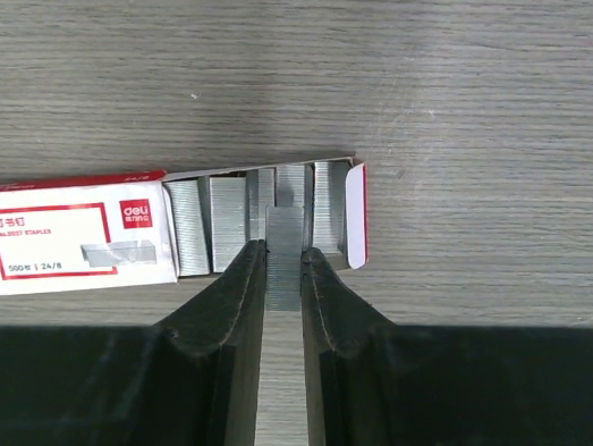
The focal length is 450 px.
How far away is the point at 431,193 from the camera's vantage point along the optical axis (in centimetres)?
16.3

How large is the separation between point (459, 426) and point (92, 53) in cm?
15.1

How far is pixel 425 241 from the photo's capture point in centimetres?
17.0

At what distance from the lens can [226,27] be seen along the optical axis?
139mm

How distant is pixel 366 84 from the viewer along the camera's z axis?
0.483 ft

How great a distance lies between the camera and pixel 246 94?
0.15m

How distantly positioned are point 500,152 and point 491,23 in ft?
0.14

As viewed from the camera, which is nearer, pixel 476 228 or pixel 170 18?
pixel 170 18

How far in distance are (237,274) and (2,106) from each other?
0.339 feet

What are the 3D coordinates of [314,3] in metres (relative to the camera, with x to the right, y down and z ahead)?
(0.006, -0.069, 0.137)

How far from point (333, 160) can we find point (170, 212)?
2.31 inches

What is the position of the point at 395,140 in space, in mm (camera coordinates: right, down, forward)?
(34, -29, 155)

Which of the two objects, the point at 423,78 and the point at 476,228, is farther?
the point at 476,228

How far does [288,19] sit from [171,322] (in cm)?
10.2

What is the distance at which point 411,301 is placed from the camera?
17.9cm

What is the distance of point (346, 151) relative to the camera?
155 mm

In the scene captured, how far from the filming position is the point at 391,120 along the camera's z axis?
0.499ft

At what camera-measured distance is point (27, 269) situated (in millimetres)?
155

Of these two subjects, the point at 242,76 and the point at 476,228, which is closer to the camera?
the point at 242,76

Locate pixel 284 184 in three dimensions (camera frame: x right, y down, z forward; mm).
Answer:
(-4, -14, 155)

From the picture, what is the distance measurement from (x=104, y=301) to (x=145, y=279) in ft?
0.10
